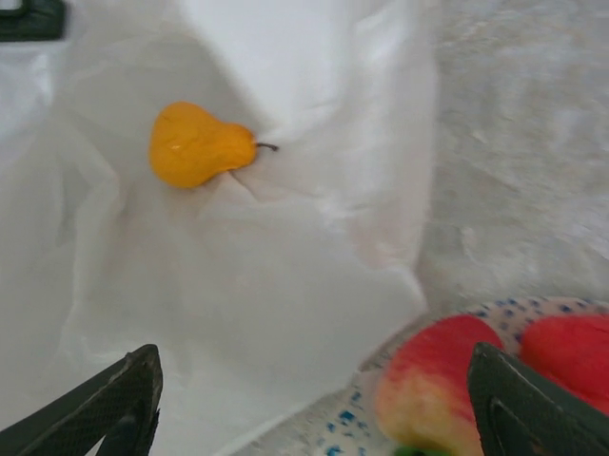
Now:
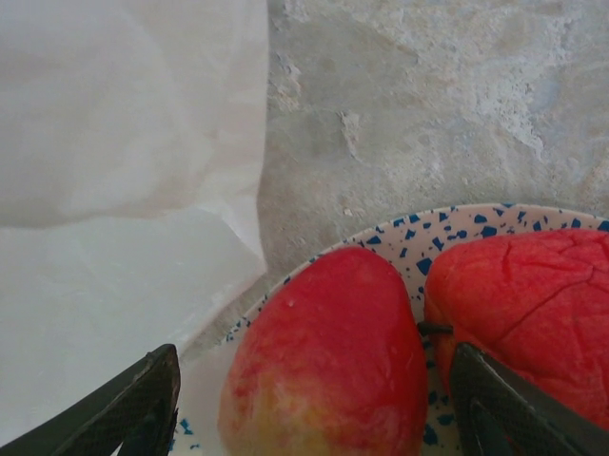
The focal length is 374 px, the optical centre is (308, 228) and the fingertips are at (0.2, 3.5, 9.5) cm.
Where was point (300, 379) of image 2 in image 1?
[433, 375]
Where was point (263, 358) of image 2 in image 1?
[409, 363]
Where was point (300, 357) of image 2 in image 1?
[433, 364]
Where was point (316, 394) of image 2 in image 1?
[442, 384]
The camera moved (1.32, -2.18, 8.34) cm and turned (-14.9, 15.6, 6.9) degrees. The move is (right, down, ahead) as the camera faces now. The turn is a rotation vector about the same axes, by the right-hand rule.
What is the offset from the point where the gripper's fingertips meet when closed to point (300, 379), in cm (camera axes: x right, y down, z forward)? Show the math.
Same point in image 1: (433, 375)
Lens distortion: small
Corrected for the turn = (433, 375) rotated by (14.9, -15.6, -6.9) degrees = (332, 258)
Parallax in y = 258 - 379 = -121 px
Pixels from centre = 258 - 228 = 30 px
Depth = (focal length * move down - pixels from centre * move ahead) / parallax = (374 * (-2.18) - 30 * 8.34) / (-121) = (-815.32 - 250.2) / (-121) = -1065.52 / (-121) = 8.8 cm
Right of the camera = (x - centre x) * depth / focal length = (300 - 308) * 8.8 / 374 = -0.2 cm
Down from the camera = (y - centre y) * depth / focal length = (379 - 228) * 8.8 / 374 = 3.6 cm
Offset = (right, down, depth) - fingertips = (-0.2, 3.6, 8.8) - (0.2, 3.5, 9.5) = (-0.4, 0.1, -0.7) cm
Would the fingertips close on that exact spot? yes
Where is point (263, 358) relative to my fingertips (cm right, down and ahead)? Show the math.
Same point in image 1: (409, 363)
Lens distortion: small
Corrected for the turn = (409, 363) rotated by (14.9, -15.6, -6.9) degrees = (310, 251)
Parallax in y = 251 - 358 = -107 px
Pixels from centre = 251 - 228 = 23 px
Depth = (focal length * move down - pixels from centre * move ahead) / parallax = (374 * (-2.18) - 23 * 8.34) / (-107) = (-815.32 - 191.82) / (-107) = -1007.14 / (-107) = 9.4 cm
Right of the camera = (x - centre x) * depth / focal length = (263 - 308) * 9.4 / 374 = -1.1 cm
Down from the camera = (y - centre y) * depth / focal length = (358 - 228) * 9.4 / 374 = 3.3 cm
Offset = (right, down, depth) - fingertips = (-1.1, 3.3, 9.4) - (0.2, 3.5, 9.5) = (-1.3, -0.2, -0.1) cm
Would the fingertips close on that exact spot? yes
